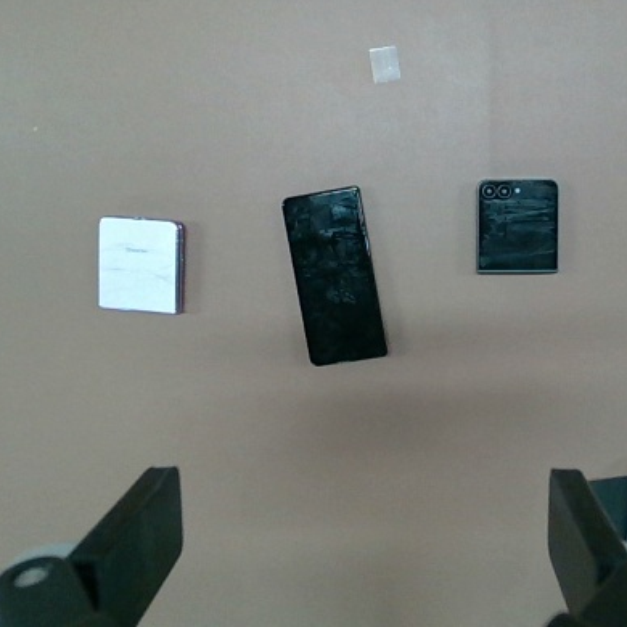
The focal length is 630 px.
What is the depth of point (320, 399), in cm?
58.8
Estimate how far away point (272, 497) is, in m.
0.601
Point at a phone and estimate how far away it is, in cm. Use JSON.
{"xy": [327, 233], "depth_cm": 56.2}
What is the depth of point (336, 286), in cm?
56.7
